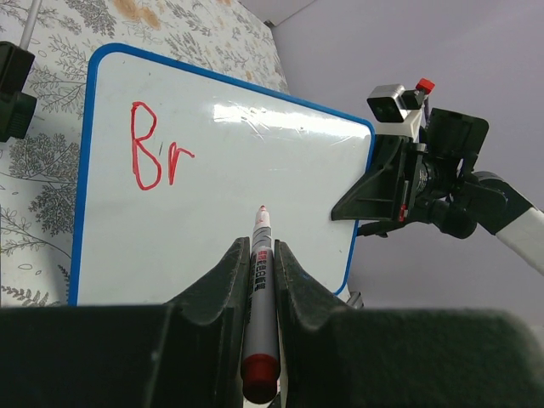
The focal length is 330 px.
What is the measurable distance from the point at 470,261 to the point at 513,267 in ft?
0.260

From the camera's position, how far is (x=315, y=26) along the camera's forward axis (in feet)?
2.761

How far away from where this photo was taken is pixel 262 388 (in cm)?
7.4

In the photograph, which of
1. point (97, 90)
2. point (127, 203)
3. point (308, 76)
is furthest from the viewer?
point (308, 76)

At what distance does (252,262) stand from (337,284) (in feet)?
0.969

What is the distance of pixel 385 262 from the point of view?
32.31 inches

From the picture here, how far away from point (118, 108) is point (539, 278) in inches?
32.73

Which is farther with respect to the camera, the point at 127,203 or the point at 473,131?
the point at 473,131

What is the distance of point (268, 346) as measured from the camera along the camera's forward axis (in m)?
0.083

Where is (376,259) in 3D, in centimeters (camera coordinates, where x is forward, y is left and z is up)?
(83.0, -27.7, -13.1)

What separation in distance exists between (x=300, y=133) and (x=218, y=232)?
0.406 ft

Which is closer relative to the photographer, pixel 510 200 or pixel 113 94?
pixel 113 94

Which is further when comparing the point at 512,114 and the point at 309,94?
the point at 309,94

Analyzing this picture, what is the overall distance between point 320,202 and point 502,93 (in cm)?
57.5

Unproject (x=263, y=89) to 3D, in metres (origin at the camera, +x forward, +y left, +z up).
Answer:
(0.293, 0.001, 0.103)

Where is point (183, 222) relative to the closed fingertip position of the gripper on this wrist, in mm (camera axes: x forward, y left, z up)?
(125, 66, 6)

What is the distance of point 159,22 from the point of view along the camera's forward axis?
441mm

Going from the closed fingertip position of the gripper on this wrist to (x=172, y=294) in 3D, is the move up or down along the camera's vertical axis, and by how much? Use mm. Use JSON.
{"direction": "down", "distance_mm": 56}

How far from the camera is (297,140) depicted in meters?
0.326

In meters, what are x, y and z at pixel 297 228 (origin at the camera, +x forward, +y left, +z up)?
(0.349, -0.034, -0.022)

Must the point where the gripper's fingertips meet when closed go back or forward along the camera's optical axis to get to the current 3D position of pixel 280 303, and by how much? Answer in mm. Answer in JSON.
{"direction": "back", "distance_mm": 66}

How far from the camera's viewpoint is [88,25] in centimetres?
33.5

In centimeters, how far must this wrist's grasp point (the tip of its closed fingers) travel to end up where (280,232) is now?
18.8

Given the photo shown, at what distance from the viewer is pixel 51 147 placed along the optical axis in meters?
0.268

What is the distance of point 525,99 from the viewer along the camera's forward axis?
655 mm

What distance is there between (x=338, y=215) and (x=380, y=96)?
0.498 ft

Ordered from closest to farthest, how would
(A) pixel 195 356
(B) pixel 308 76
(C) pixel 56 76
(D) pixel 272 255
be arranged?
(A) pixel 195 356 < (D) pixel 272 255 < (C) pixel 56 76 < (B) pixel 308 76
